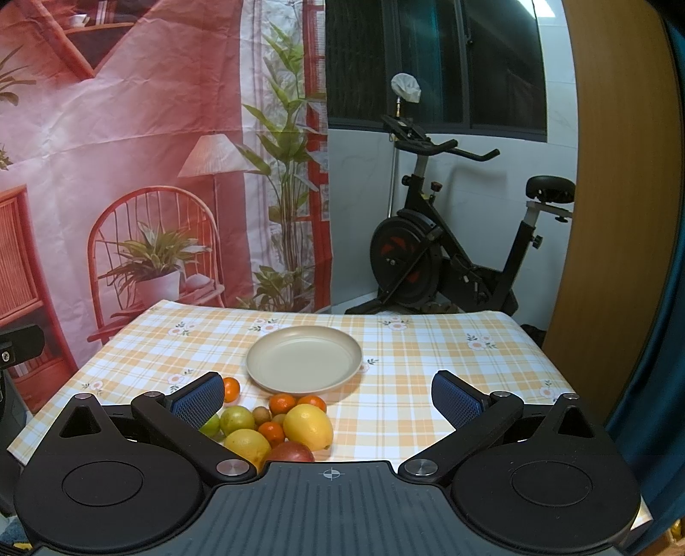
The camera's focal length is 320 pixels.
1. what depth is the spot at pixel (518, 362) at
Roughly 50.2 cm
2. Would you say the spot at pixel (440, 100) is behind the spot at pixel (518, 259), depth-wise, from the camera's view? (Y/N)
Y
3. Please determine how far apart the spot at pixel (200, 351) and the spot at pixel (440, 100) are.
Roughly 187.9 cm
